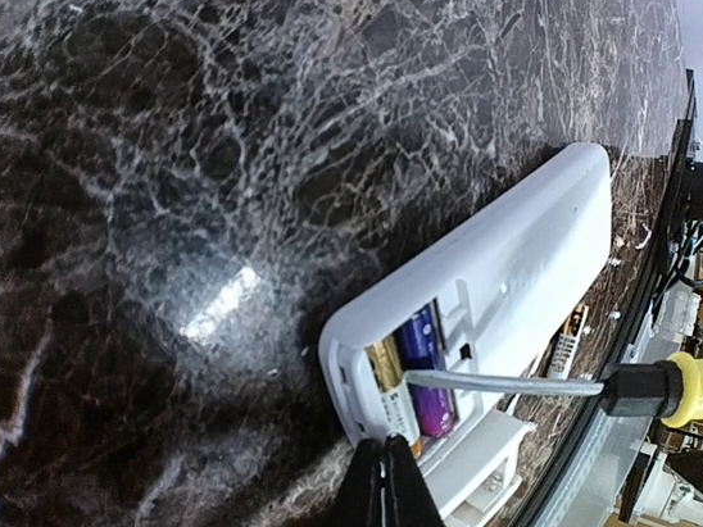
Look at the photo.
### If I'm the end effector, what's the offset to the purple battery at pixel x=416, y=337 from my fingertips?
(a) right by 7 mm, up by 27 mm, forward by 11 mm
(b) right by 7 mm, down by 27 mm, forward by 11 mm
a

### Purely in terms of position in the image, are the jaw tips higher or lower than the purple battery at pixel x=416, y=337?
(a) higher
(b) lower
b

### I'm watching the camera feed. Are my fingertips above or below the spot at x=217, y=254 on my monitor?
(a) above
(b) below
b

